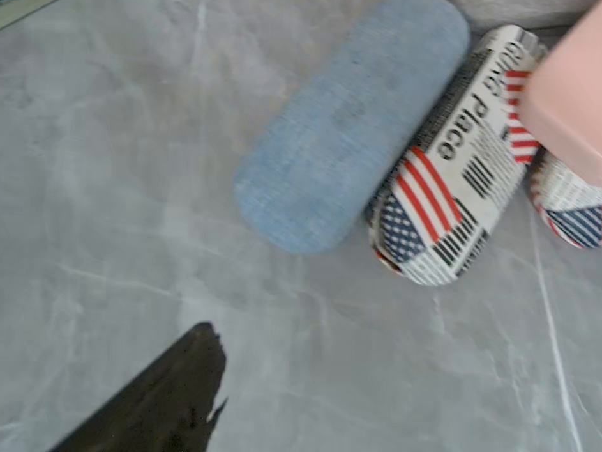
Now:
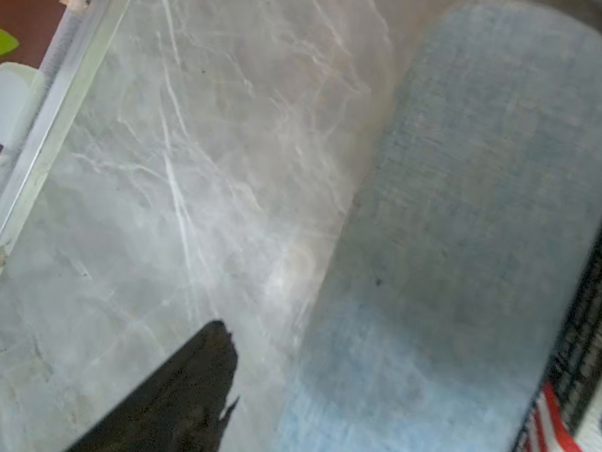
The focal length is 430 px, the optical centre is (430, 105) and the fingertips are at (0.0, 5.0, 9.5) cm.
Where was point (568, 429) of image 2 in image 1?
[423, 151]
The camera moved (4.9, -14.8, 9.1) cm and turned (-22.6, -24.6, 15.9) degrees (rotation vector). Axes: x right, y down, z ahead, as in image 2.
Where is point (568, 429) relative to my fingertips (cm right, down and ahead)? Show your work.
Match in image 1: (423, 151)
Lens distortion: small
With the camera's turn undone = (423, 151) rotated by (22.6, 24.6, -15.9) degrees = (611, -56)
Shift in y = -56 - 429 = -485 px
Pixels from centre = -56 - 105 = -161 px
Depth = (focal length * move down - pixels from centre * move ahead) / shift = (430 * (-14.8) - (-161) * 9.1) / (-485) = (-6364 - (-1465.1)) / (-485) = -4898.9 / (-485) = 10.1 cm
Right of the camera: about 3.3 cm
Down from the camera: about 7.1 cm
From the fingertips = (right, down, depth) - fingertips = (3.3, 7.1, 10.1) - (0.0, 5.0, 9.5) = (3.3, 2.1, 0.6) cm
Would the fingertips close on that exact spot? no
